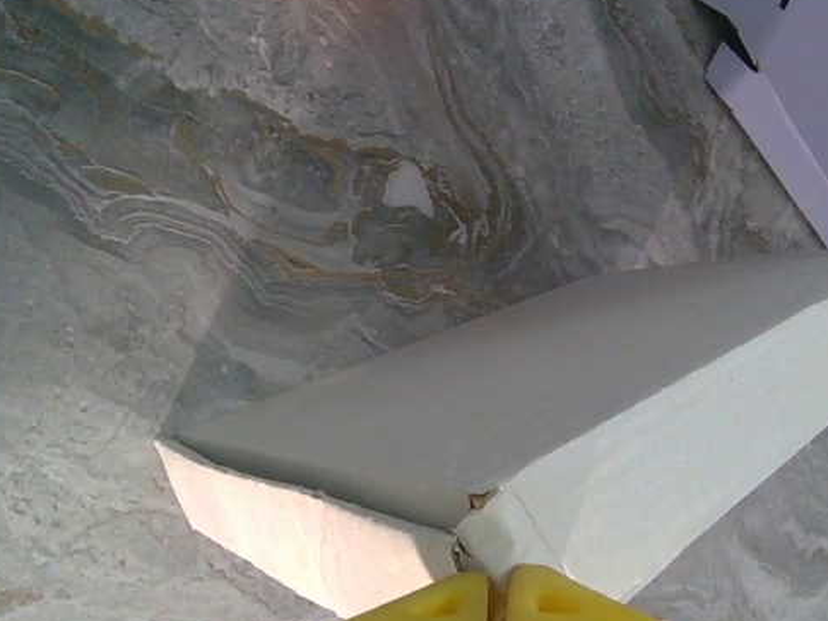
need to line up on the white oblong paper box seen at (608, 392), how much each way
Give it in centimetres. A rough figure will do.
2 cm right and 1 cm up
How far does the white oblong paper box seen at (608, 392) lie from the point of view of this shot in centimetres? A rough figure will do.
13 cm
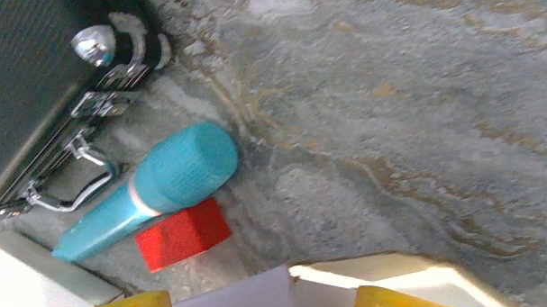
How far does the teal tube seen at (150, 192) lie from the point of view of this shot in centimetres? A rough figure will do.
21 cm
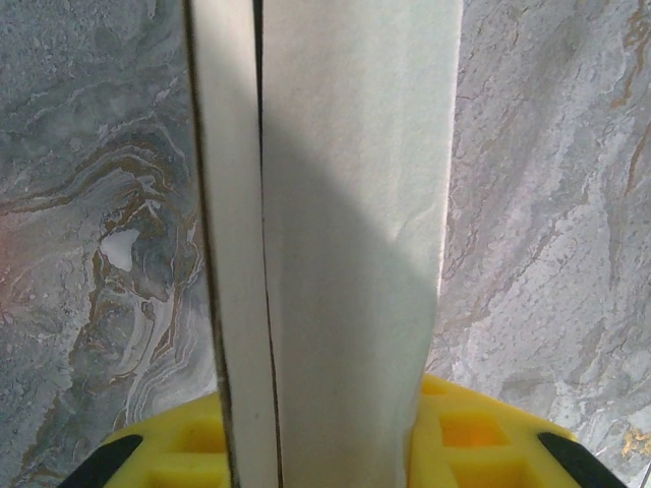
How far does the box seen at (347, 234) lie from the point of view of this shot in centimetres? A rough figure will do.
6 cm
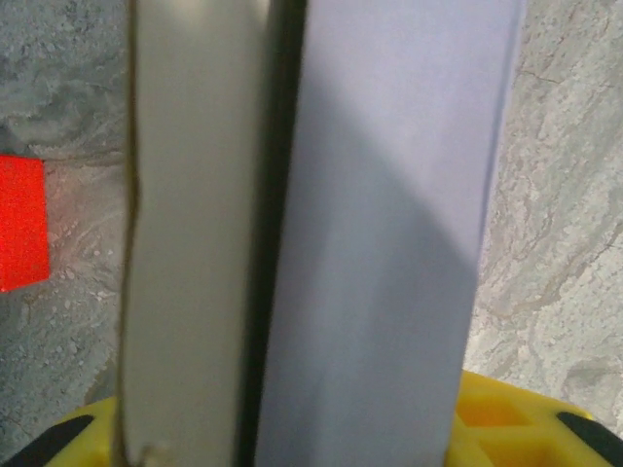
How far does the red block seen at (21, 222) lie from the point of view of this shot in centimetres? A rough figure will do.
17 cm
